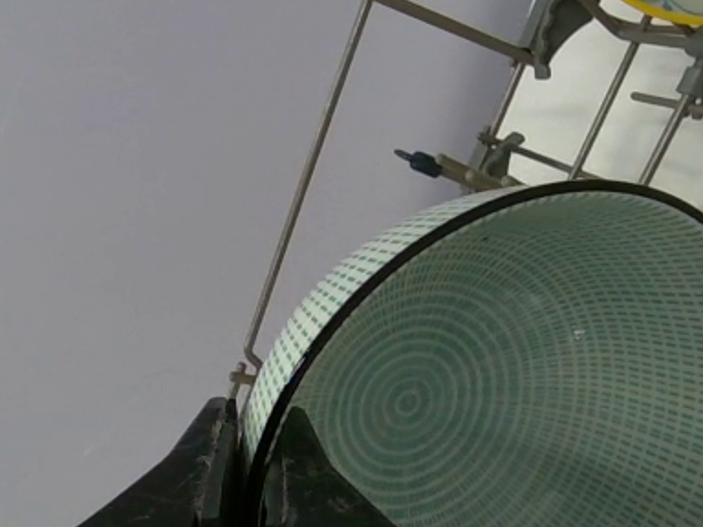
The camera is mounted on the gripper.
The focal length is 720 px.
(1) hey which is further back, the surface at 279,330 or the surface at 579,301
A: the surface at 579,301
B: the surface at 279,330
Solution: B
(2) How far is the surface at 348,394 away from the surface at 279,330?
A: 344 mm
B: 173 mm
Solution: A
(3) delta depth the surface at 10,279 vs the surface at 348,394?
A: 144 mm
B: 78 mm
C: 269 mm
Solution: C
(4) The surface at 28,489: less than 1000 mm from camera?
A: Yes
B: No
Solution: A
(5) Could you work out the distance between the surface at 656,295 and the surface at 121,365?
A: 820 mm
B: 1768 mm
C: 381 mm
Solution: C
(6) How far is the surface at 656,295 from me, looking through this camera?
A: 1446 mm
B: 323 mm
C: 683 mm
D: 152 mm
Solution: D
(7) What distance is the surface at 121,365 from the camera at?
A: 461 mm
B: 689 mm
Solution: A
